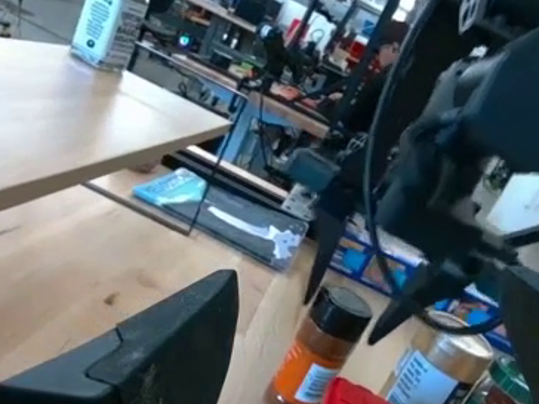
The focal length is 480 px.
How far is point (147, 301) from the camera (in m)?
0.42
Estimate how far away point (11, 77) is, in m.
0.34
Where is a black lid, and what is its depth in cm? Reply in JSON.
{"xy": [341, 312], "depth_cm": 34.7}
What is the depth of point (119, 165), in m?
0.31
